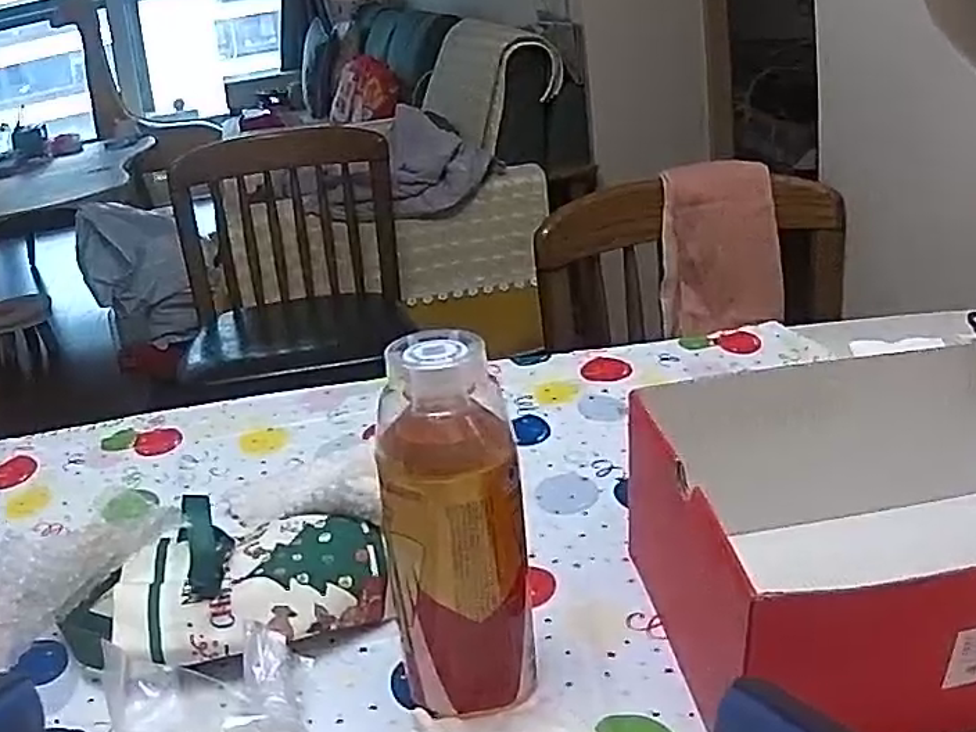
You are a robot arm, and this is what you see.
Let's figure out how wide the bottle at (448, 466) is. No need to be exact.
60 millimetres
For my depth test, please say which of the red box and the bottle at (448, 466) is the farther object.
The red box, I'd say.
